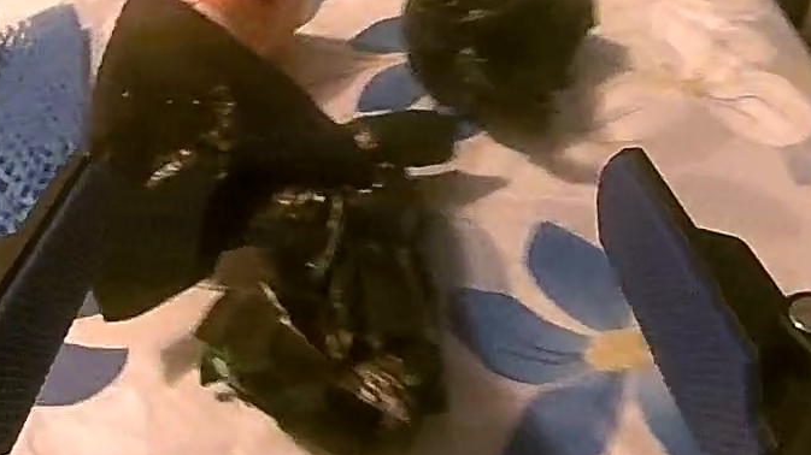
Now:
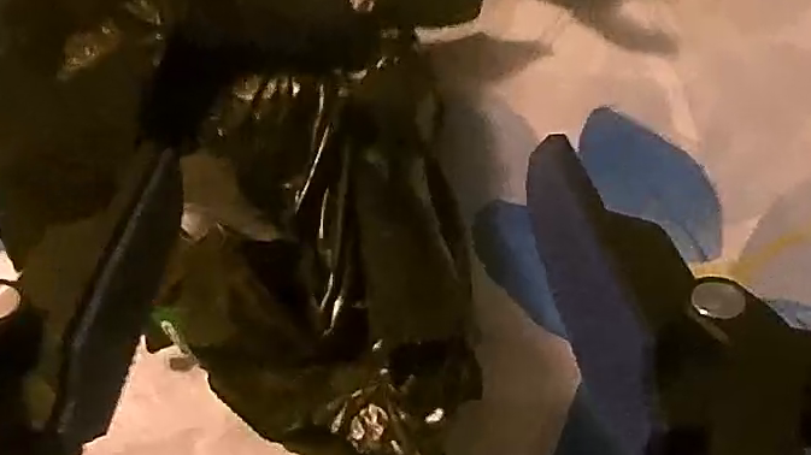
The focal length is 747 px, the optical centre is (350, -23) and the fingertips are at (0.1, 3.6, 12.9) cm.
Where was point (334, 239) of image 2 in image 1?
[344, 297]
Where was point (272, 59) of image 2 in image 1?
[302, 177]
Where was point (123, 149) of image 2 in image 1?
[193, 236]
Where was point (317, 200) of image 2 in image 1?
[332, 273]
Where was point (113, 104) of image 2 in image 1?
[190, 204]
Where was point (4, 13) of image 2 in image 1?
[108, 137]
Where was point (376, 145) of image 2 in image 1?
[376, 238]
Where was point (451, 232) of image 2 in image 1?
[427, 300]
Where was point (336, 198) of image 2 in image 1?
[346, 271]
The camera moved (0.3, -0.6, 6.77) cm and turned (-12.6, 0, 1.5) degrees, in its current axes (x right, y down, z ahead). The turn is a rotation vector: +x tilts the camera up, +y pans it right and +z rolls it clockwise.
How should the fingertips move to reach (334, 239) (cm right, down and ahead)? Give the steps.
Same point in image 1: (344, 297)
Lens distortion: too large to triangulate
Estimated depth ~ 13.0 cm
Right of the camera ~ -0.3 cm
Down from the camera ~ 4.8 cm
Offset = (right, down, depth) - fingertips = (-0.3, 4.8, 13.0) - (0.1, 3.6, 12.9) = (-0.4, 1.2, 0.1) cm
Between the fingers? maybe
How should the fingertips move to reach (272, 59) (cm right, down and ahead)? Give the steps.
Same point in image 1: (302, 177)
Lens distortion: too large to triangulate
Estimated depth ~ 15.5 cm
Right of the camera = (x - centre x) * depth / focal length = (272 - 350) * 15.5 / 747 = -1.6 cm
Down from the camera = (y - centre y) * depth / focal length = (59 - (-23)) * 15.5 / 747 = 1.7 cm
Offset = (right, down, depth) - fingertips = (-1.6, 1.7, 15.5) - (0.1, 3.6, 12.9) = (-1.7, -1.9, 2.6) cm
Between the fingers? no
